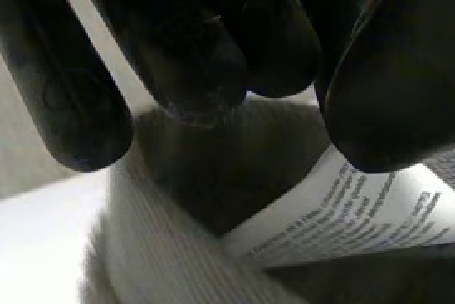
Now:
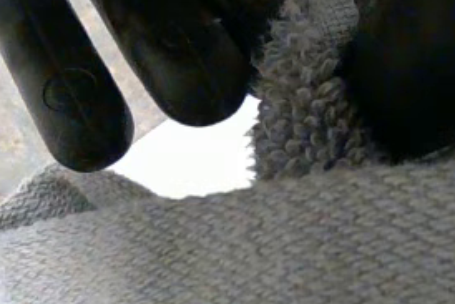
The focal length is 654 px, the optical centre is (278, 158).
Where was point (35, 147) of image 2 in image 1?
out of view
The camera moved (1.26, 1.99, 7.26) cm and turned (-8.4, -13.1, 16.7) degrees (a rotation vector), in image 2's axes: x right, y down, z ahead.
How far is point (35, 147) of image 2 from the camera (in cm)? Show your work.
Match in image 1: out of view, so can't triangulate
Depth ≈ 61.0 cm
